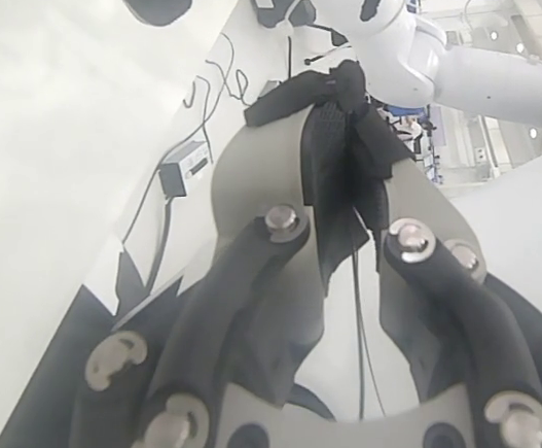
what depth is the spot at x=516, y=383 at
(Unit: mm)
The range from the camera to the spot at x=516, y=383 is 66 mm.
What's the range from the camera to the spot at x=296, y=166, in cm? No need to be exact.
The distance from the camera to the spot at x=296, y=166 is 10 cm.
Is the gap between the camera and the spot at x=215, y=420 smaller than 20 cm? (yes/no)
yes
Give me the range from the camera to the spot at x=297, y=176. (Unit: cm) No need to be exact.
The camera is separated from the spot at x=297, y=176 by 10 cm.
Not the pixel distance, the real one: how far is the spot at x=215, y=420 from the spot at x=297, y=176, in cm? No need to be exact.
The estimated distance from the spot at x=297, y=176 to the spot at x=215, y=420 is 5 cm.
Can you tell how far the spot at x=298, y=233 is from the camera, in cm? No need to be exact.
The distance between the lens and the spot at x=298, y=233 is 9 cm.
